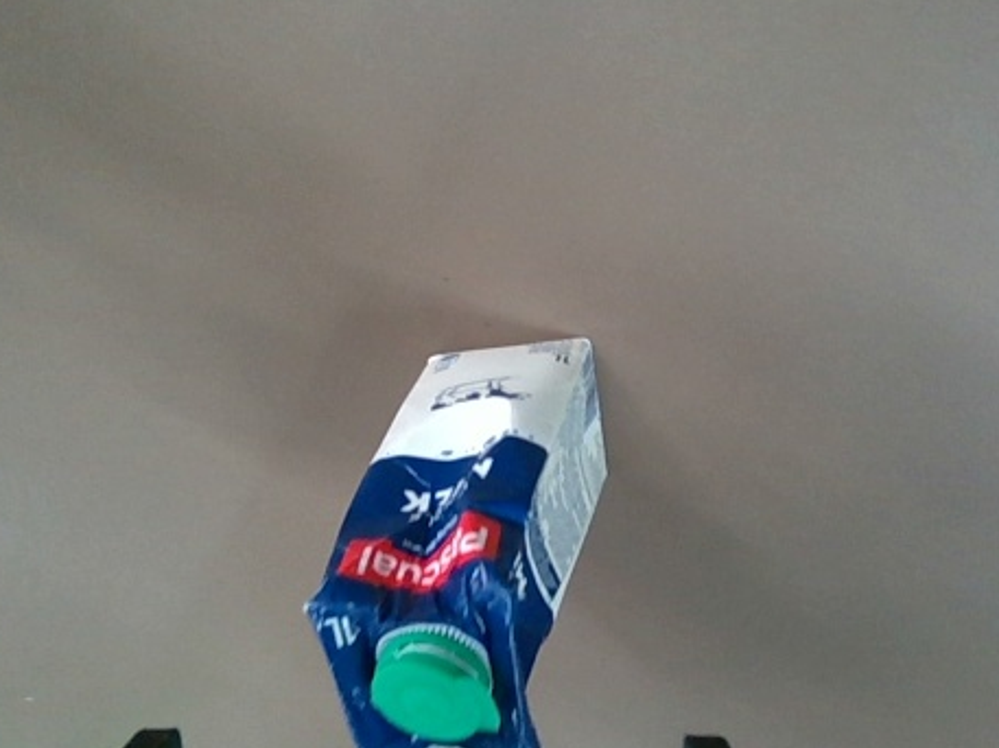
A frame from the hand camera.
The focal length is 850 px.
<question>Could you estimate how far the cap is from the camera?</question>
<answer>0.213 metres</answer>
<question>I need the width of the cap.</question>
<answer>0.031 metres</answer>
